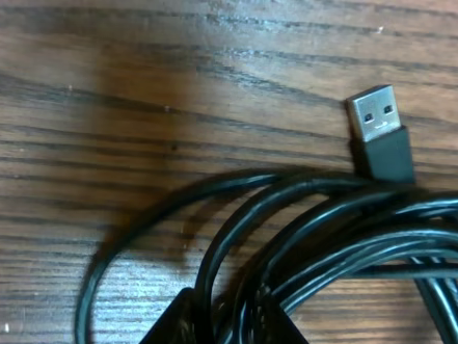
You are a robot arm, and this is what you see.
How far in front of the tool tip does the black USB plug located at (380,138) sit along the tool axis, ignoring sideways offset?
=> 2.6 centimetres
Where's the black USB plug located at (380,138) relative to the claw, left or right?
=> Right
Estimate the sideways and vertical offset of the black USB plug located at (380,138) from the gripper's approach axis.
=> 4.6 centimetres to the right, 4.1 centimetres up
